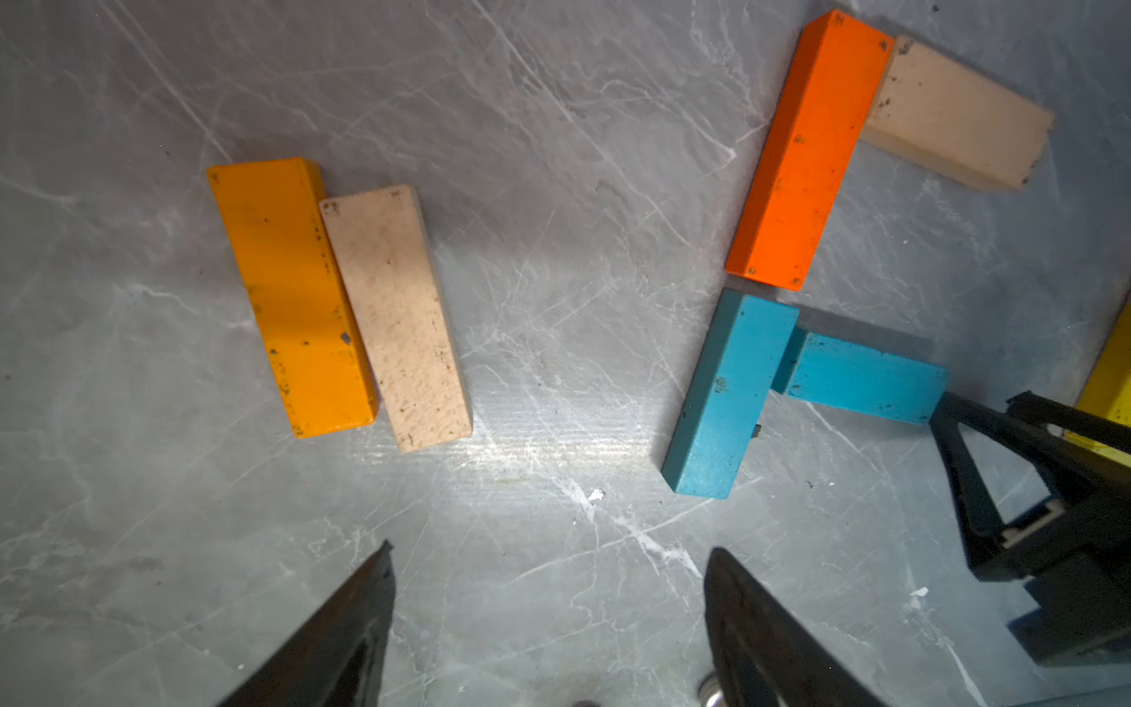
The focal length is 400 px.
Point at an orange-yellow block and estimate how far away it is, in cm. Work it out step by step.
Position in the image: (291, 297)
Opposite edges: (251, 306), (343, 282)
Size in the image = √((343 - 251)² + (306 - 282)²) = 95 px
Real size ≈ 3.0 cm
Depth = focal length · real size / size in the image = 400 · 3.0 / 95 = 12.6 cm
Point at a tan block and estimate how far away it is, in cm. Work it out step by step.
Position in the image: (395, 319)
Opposite edges: (365, 192), (432, 446)
Size in the image = √((432 - 365)² + (446 - 192)²) = 263 px
Real size ≈ 8.8 cm
Depth = focal length · real size / size in the image = 400 · 8.8 / 263 = 13.4 cm
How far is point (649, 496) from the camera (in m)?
0.199
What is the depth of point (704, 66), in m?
0.148
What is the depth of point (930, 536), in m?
0.247
